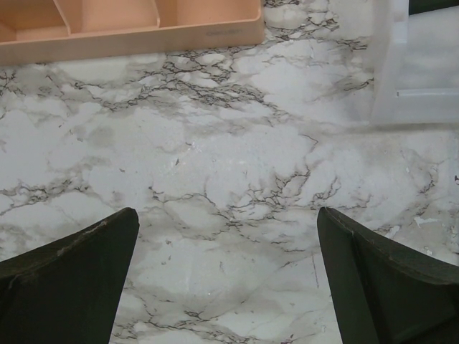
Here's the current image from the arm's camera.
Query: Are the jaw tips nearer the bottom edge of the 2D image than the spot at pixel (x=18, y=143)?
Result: yes
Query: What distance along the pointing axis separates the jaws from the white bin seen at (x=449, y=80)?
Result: 14.2 cm
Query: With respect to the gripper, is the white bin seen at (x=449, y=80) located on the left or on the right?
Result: right
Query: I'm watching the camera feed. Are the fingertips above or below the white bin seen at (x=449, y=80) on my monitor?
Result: below
